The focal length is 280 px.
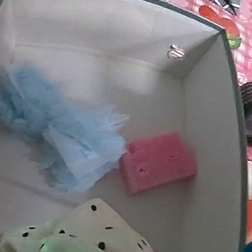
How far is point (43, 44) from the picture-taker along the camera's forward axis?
293mm

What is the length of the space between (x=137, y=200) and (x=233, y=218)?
98mm

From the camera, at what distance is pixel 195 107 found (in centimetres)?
29.4

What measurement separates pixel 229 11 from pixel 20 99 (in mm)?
394

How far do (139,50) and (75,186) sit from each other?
0.17 metres

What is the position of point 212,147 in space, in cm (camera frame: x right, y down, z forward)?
(7.9, 1.5, 24.5)

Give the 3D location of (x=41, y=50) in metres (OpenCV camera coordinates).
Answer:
(-0.087, -0.088, 0.294)

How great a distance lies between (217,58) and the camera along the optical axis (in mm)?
261

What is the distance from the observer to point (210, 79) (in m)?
0.27

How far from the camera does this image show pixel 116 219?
0.302 feet

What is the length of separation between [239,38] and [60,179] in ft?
1.19

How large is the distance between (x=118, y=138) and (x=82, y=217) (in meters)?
0.15

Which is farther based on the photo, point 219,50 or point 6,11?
point 219,50

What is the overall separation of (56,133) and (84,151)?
0.089ft

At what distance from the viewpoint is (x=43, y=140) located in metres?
0.24

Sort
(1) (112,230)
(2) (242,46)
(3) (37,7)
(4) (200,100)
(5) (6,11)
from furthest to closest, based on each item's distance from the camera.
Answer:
(2) (242,46)
(4) (200,100)
(3) (37,7)
(5) (6,11)
(1) (112,230)

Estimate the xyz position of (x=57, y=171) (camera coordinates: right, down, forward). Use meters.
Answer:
(-0.057, 0.038, 0.228)

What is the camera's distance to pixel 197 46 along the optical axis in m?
0.28

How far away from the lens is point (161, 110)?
305 millimetres

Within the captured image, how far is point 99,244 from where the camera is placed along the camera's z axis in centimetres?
7.9

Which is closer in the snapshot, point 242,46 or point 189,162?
point 189,162

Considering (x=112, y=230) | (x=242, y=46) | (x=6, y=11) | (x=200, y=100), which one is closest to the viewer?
(x=112, y=230)

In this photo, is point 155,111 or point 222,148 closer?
point 222,148
